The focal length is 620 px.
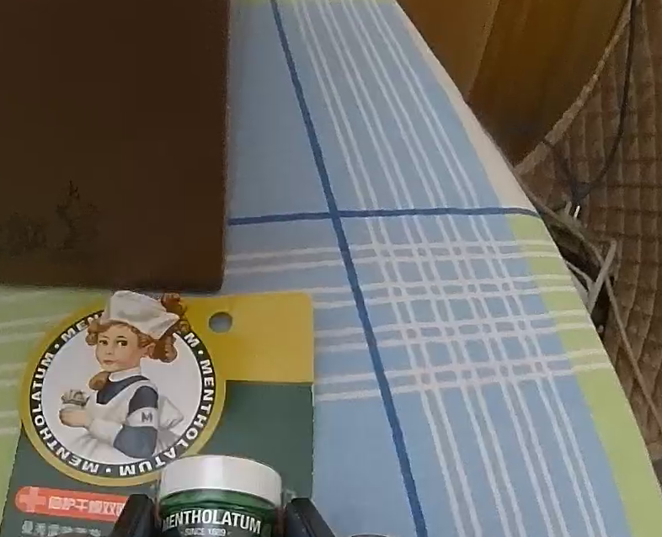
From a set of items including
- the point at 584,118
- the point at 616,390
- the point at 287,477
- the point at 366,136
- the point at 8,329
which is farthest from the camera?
the point at 584,118

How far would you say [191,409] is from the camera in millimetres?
180

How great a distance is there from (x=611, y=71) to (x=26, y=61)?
719 mm

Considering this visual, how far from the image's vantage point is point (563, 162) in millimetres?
788

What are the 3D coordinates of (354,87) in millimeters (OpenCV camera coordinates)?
(13, -88, 298)

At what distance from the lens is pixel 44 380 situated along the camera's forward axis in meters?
0.179

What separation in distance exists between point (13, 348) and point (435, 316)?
5.69 inches

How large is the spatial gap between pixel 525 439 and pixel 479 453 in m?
0.018

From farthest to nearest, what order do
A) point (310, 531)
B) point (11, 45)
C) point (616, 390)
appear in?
point (616, 390), point (11, 45), point (310, 531)

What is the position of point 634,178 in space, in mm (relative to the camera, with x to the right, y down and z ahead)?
(360, -115, 678)

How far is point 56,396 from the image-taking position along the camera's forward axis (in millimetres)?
176

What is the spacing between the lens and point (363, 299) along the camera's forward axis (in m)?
0.219

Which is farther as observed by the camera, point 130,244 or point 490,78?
point 490,78

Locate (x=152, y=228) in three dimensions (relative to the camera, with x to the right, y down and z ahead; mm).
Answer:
(-52, -13, 182)

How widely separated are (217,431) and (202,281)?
52mm

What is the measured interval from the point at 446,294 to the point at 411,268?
0.053ft

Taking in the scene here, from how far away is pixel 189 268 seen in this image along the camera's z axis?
198 mm

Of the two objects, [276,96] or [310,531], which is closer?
[310,531]

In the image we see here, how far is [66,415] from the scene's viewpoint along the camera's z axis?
0.173 meters

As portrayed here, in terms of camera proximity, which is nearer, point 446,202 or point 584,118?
point 446,202

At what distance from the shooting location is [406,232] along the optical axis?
9.54 inches

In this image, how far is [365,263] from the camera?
0.229m

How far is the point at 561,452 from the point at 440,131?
0.156 meters
